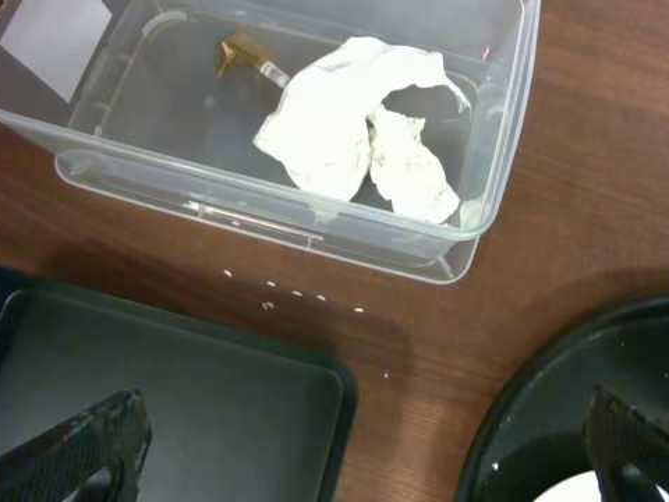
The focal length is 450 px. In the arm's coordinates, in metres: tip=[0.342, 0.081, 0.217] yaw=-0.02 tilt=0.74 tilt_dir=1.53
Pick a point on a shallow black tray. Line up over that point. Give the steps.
Shallow black tray: at (39, 343)
Spot straight below the gripper: (362, 392)
Gap right in the picture ≈ -0.230 m
Gap up in the picture ≈ 0.029 m
Picture right, in the arm's axes = (cos(yaw), sin(yaw)) = (cos(-0.02), sin(-0.02)) = (1.000, -0.020)
Picture up, in the arm's axes = (-sin(yaw), cos(yaw)) = (0.020, 1.000)
Move = gap right × picture right + gap up × picture up = -0.230 × (1.000, -0.020) + 0.029 × (0.020, 1.000) = (-0.229, 0.034) m
Target = tip + move = (0.342, 0.081) + (-0.229, 0.034) = (0.113, 0.115) m
Length of the move = √((-0.229)² + 0.034²) = 0.232 m
Lined up before moving (within 0.02 m)? 0.232 ≥ 0.02, so no
